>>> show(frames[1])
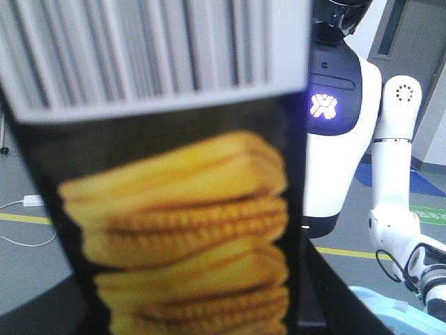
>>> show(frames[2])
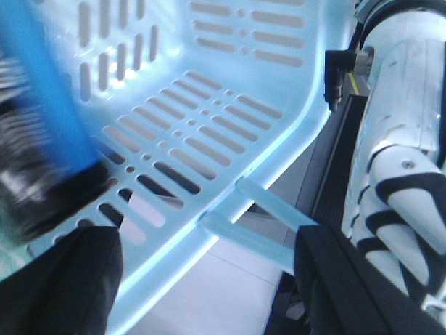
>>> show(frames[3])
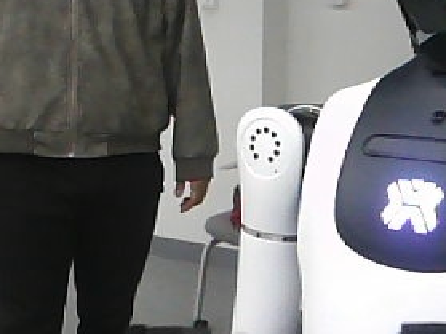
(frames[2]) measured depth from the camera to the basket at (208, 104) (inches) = 12.7
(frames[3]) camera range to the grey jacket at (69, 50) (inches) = 68.6
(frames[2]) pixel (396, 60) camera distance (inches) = 10.1
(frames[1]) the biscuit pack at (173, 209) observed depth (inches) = 2.3
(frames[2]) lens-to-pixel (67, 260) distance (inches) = 3.5
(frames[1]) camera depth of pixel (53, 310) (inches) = 2.7
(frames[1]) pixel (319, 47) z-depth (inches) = 28.8
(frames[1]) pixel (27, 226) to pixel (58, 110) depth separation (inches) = 72.4
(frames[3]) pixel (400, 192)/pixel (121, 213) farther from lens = pixel (121, 213)
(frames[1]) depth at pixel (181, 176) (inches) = 2.2
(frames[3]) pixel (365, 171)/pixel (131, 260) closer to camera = pixel (365, 171)
